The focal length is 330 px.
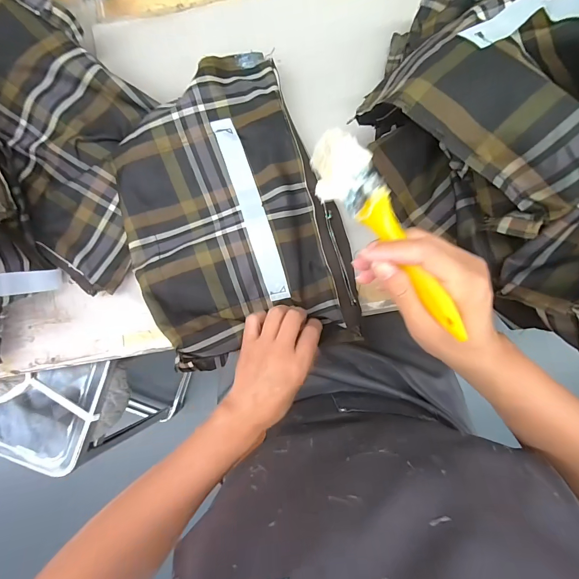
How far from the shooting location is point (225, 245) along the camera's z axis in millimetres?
348

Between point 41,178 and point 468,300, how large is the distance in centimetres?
46.0

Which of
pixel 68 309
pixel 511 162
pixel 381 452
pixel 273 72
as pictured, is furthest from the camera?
pixel 68 309

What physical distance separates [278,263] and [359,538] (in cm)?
24.5

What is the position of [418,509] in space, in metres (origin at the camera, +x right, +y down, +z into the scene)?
(0.082, 0.139, 0.208)

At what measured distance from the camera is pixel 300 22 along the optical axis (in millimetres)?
393

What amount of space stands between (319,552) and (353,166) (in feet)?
0.82

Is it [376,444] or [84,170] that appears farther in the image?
[84,170]

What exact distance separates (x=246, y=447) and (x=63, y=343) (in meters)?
0.27

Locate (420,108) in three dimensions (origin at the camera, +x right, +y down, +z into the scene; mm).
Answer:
(95, -132, 240)

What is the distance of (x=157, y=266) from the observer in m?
0.34

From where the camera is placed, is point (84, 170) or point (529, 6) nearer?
point (529, 6)

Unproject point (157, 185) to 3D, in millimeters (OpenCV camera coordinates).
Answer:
(-144, -114, 360)

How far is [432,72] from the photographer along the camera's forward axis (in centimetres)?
23.8

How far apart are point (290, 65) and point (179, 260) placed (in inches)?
10.69

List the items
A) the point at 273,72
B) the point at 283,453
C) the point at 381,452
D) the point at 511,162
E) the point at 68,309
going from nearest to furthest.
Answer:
the point at 511,162
the point at 381,452
the point at 283,453
the point at 273,72
the point at 68,309

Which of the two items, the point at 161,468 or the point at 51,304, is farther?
the point at 51,304

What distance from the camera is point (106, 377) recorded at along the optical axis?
66.1 cm

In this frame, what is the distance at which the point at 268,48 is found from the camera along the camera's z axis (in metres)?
0.40

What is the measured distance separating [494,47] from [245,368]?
337 millimetres

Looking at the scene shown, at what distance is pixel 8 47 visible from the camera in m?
0.35

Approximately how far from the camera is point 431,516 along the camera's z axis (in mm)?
203

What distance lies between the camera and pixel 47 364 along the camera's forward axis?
402mm
